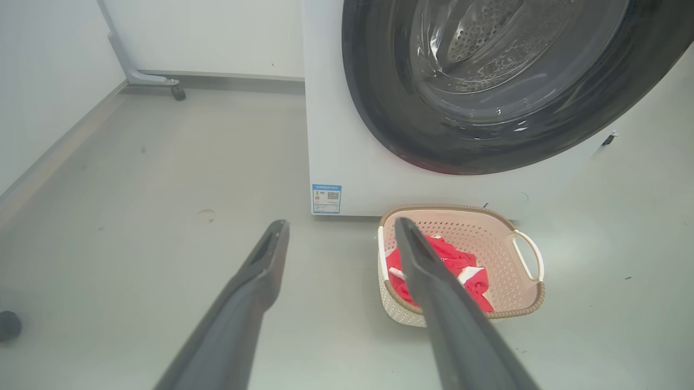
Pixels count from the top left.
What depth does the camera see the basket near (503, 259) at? 23.5 inches.
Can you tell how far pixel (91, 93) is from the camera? 36.7 inches.
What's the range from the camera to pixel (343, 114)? 19.0 inches.
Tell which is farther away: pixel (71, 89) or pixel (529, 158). Pixel (71, 89).
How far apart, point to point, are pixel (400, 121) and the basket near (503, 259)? 15.6 inches.
